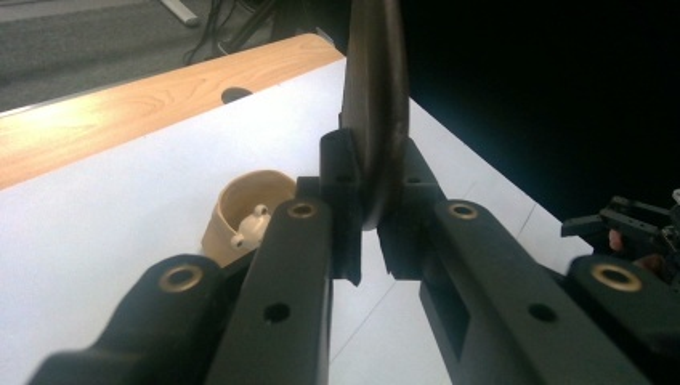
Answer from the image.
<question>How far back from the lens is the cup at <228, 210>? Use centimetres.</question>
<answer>29 cm</answer>
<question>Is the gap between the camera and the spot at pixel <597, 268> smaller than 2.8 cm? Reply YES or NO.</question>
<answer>NO</answer>
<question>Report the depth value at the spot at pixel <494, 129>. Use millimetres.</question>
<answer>645 mm</answer>
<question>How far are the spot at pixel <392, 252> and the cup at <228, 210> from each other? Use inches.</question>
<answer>9 in</answer>
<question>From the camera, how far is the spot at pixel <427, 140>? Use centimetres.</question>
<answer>54 cm</answer>
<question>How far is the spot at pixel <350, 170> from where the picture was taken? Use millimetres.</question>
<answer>94 mm</answer>
